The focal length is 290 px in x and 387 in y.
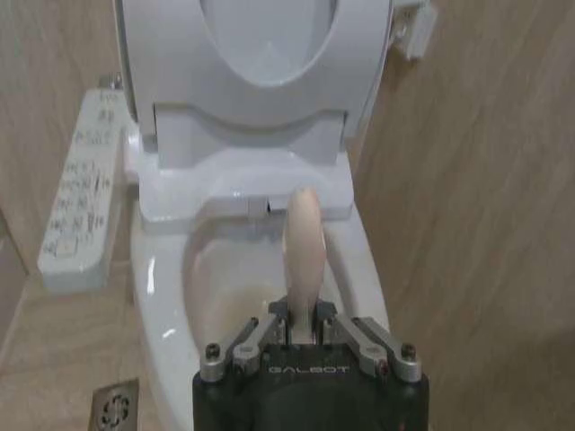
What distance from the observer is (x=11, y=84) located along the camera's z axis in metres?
0.596

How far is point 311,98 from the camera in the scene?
47.1 centimetres

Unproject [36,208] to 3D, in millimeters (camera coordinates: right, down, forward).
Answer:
(-636, -18, 718)

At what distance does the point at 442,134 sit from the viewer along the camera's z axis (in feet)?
2.350

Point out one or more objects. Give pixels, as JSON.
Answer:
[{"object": "toilet brush", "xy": [305, 252]}]

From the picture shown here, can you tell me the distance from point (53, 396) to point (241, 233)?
569 millimetres

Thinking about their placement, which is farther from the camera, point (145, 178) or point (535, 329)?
point (535, 329)

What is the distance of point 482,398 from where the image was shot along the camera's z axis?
654mm

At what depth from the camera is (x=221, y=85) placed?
16.71 inches

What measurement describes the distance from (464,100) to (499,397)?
1.614 feet

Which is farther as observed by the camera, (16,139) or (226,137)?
(16,139)

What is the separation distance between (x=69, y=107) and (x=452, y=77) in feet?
2.875

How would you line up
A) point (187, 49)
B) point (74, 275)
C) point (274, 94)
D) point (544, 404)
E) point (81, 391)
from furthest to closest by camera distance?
point (81, 391), point (544, 404), point (274, 94), point (187, 49), point (74, 275)

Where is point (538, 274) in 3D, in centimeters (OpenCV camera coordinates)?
(46.1, 7.8, 53.8)

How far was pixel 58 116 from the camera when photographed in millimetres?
645

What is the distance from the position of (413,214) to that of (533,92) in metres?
0.351

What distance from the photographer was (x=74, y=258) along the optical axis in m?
0.327

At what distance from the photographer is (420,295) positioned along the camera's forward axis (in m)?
0.822
